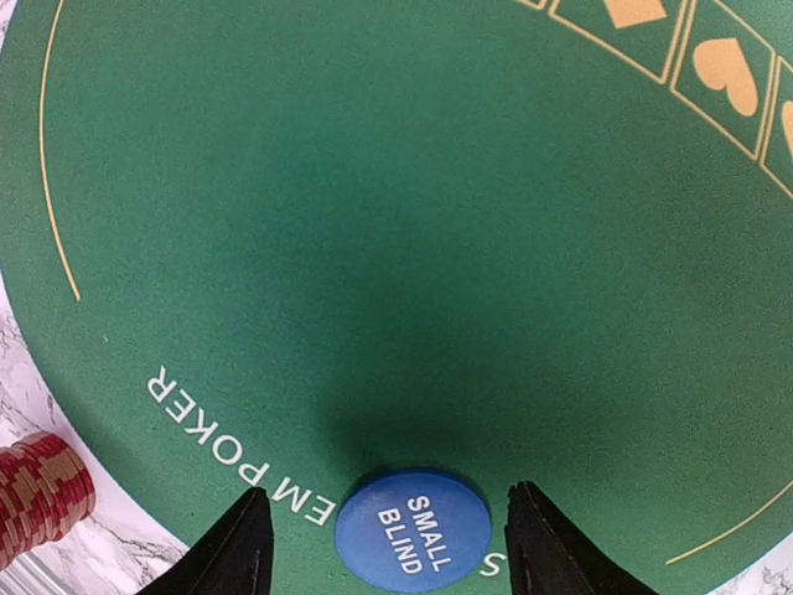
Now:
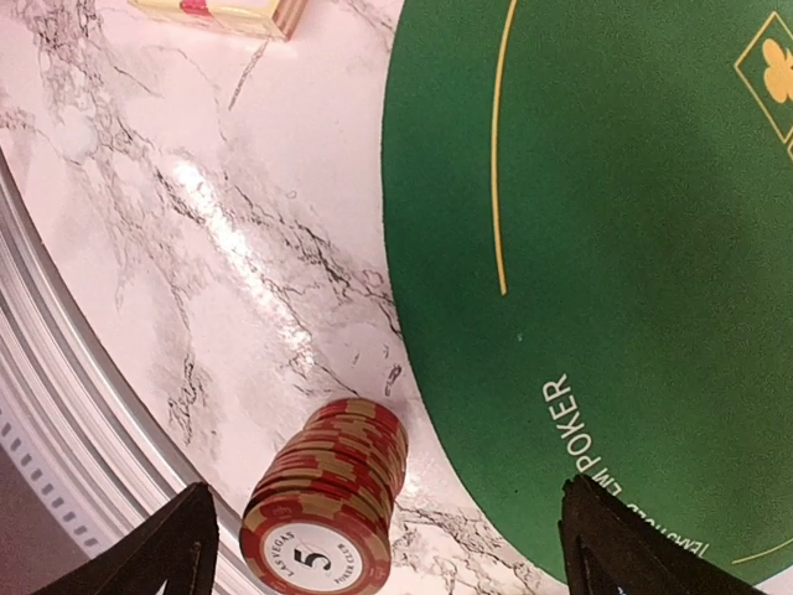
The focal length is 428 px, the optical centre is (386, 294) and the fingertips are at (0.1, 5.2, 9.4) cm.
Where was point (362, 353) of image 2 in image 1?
[28, 390]
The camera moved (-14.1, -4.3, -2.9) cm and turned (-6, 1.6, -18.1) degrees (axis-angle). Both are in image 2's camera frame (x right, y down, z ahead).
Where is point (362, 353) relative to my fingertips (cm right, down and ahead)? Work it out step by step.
Match in image 1: (28, 390)
Lens distortion: too large to triangulate
Depth ≈ 15.2 cm
Right of the camera = (x − centre x) × depth / focal length = (362 − 386) × 15.2 / 428 = -0.9 cm
Down from the camera = (y − centre y) × depth / focal length = (353 − 294) × 15.2 / 428 = 2.1 cm
Offset = (right, down, depth) − fingertips = (-0.9, 2.1, 15.2) − (0.1, 5.2, 9.4) = (-1.0, -3.1, 5.8) cm
Between the fingers? no
